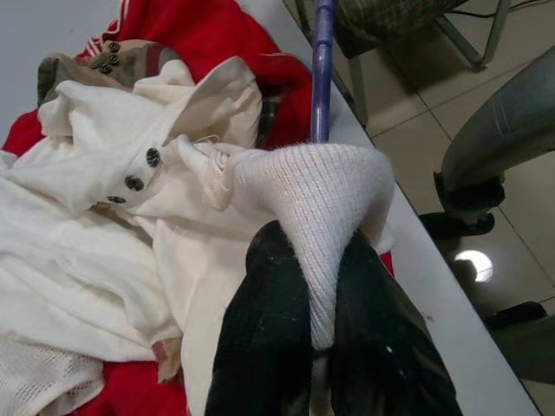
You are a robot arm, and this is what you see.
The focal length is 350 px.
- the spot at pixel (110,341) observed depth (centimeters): 21.0
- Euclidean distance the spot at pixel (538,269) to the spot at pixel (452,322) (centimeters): 79.9
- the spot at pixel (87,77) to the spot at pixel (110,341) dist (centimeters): 22.5
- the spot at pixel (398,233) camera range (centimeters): 21.3
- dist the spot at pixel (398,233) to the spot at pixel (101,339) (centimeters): 18.9
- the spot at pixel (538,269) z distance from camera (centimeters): 81.3
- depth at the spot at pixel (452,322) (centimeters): 18.9
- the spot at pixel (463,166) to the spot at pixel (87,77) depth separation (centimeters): 21.5
